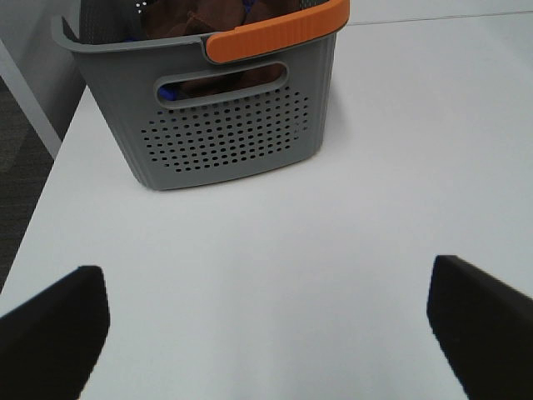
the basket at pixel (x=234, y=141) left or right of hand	left
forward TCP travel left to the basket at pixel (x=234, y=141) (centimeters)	32
